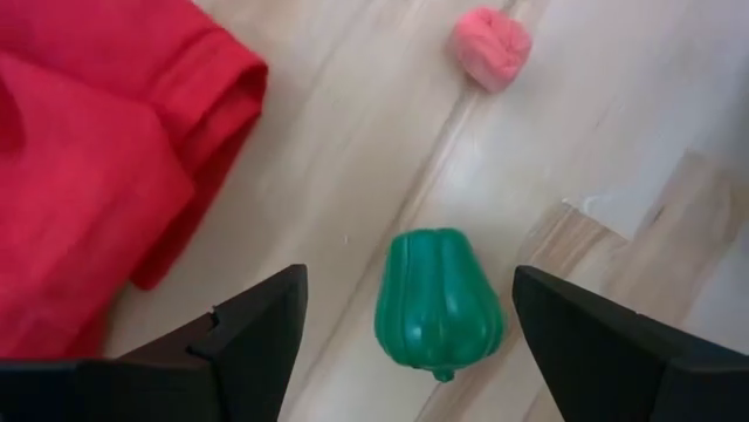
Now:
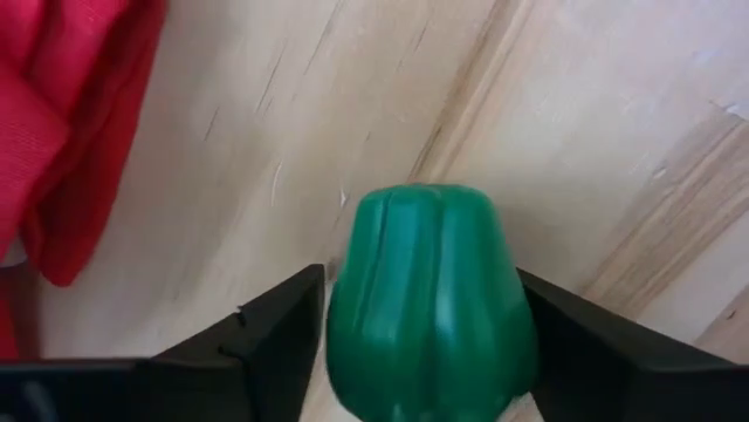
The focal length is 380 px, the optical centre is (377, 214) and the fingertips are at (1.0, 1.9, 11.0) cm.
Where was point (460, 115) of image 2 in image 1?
[418, 193]
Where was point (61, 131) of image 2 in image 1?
[190, 185]
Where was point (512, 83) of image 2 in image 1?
[448, 177]
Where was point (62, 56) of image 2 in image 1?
[197, 143]
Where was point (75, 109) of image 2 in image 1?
[197, 173]
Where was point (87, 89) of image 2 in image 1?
[207, 163]
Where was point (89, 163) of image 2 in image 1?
[193, 206]
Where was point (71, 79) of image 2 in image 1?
[200, 156]
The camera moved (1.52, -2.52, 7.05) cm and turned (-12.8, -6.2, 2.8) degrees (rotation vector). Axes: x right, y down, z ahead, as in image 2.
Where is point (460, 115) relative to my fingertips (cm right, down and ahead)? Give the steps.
Same point in image 1: (418, 193)
Lens distortion: small
With the camera's turn undone = (418, 193) rotated by (12.8, 6.2, -2.8) degrees = (460, 101)
Disparity in y = 101 − 115 = -14 px
Pixels from centre = 101 − 214 = -113 px
Depth = (focal length × move down − pixels from centre × move ahead) / disparity = (380 × (-2.52) − (-113) × 7.05) / (-14) = (-957.6 − (-796.65)) / (-14) = -160.95 / (-14) = 11.5 cm
Right of the camera = (x − centre x) × depth / focal length = (460 − 377) × 11.5 / 380 = 2.5 cm
Down from the camera = (y − centre y) × depth / focal length = (115 − 214) × 11.5 / 380 = -3.0 cm
Offset = (right, down, depth) − fingertips = (2.5, -3.0, 11.5) − (1.0, 1.9, 11.0) = (1.5, -4.9, 0.5) cm
Is that point where the fingertips would close? no
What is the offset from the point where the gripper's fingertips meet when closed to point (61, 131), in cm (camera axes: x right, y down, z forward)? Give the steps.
Same point in image 1: (190, 185)
Lens distortion: small
With the camera's turn undone = (190, 185) rotated by (12.8, 6.2, -2.8) degrees = (229, 108)
Disparity in x = 229 − 61 = 168 px
Pixels from centre = 229 − 377 = -148 px
Depth = (focal length × move right − pixels from centre × move ahead) / disparity = (380 × 1.52 − (-148) × 7.05) / 168 = (577.6 − (-1043.4)) / 168 = 1621 / 168 = 9.6 cm
Right of the camera = (x − centre x) × depth / focal length = (61 − 377) × 9.6 / 380 = -8.0 cm
Down from the camera = (y − centre y) × depth / focal length = (131 − 214) × 9.6 / 380 = -2.1 cm
Offset = (right, down, depth) − fingertips = (-8.0, -2.1, 9.6) − (1.0, 1.9, 11.0) = (-9.0, -4.0, -1.4) cm
Is that point where the fingertips would close? no
